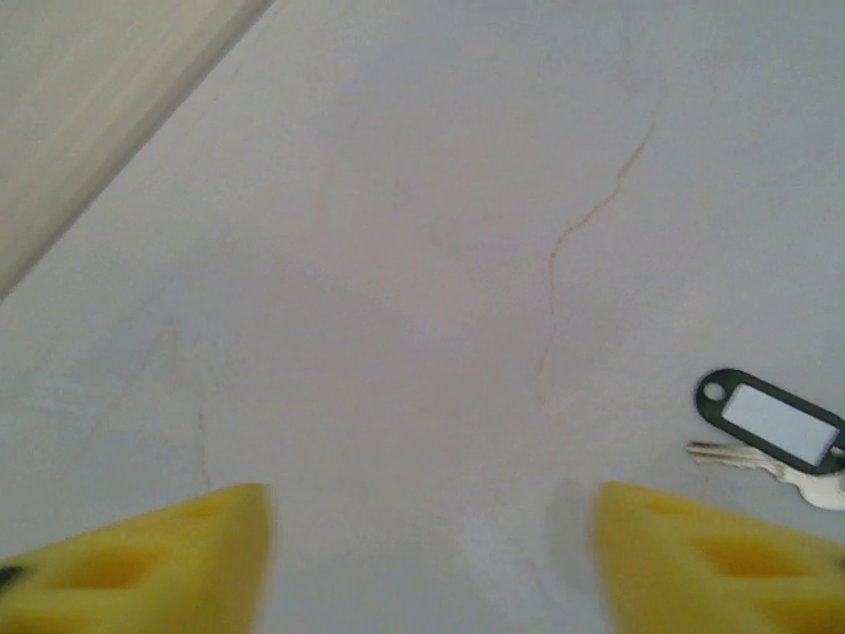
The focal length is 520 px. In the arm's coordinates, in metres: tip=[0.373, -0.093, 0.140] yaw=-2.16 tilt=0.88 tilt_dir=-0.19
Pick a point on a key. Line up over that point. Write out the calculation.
Key: at (823, 492)
Going straight down, the gripper lands at: (568, 503)
Error right in the image ≈ 0.082 m
Error up in the image ≈ 0.003 m
Image right, in the arm's axes = (cos(yaw), sin(yaw)) = (cos(-2.16), sin(-2.16)) = (-0.556, -0.831)
Image up, in the arm's axes = (-sin(yaw), cos(yaw)) = (0.831, -0.556)
Move = error right × image right + error up × image up = 0.082 × (-0.556, -0.831) + 0.003 × (0.831, -0.556) = (-0.043, -0.070) m
New position = tip + move = (0.373, -0.093) + (-0.043, -0.070) = (0.330, -0.163) m
Distance to move = √((-0.043)² + (-0.070)²) = 0.082 m
Lined up to begin with (within 0.02 m)? 0.082 ≥ 0.02, so no
